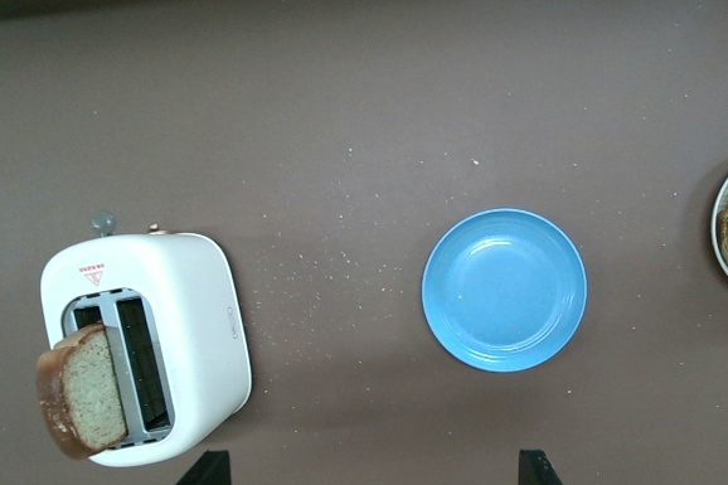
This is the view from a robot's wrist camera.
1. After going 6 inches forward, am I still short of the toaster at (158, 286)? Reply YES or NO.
YES
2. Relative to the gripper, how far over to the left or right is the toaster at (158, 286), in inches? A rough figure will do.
9 inches to the left
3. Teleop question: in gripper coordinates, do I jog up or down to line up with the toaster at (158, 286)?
up
